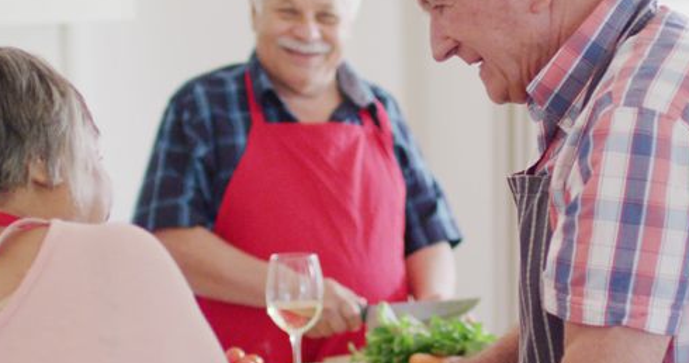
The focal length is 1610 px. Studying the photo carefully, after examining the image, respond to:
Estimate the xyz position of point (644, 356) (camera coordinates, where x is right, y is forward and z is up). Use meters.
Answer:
(0.29, 1.52, -0.17)

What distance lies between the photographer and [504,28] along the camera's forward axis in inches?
67.0

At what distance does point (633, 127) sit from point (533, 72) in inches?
9.4

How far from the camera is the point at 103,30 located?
5.22 meters

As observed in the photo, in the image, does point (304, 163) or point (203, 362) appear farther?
point (304, 163)

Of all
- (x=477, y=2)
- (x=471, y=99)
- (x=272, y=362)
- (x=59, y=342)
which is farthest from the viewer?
(x=471, y=99)

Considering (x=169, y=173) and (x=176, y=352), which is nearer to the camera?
(x=176, y=352)

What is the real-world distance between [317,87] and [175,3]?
1.96 meters

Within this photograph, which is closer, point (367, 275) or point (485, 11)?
point (485, 11)

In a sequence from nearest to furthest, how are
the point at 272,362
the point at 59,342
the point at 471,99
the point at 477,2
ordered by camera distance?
the point at 59,342 < the point at 477,2 < the point at 272,362 < the point at 471,99

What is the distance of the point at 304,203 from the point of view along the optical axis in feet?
11.3

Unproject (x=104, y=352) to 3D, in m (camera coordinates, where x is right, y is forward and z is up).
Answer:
(-0.21, 1.39, -0.15)

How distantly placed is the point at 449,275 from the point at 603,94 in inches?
81.7

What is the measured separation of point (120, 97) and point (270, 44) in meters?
1.89

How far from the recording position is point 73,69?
513 cm

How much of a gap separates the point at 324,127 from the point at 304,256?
3.09 feet

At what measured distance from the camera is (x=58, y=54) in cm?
515

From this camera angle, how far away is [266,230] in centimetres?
342

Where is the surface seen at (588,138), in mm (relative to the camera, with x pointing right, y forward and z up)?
(236, 1551, 42)

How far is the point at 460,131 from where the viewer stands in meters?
5.55

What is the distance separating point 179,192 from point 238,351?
75 centimetres

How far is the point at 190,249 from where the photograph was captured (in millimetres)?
3353

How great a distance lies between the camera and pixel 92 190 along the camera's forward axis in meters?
1.55
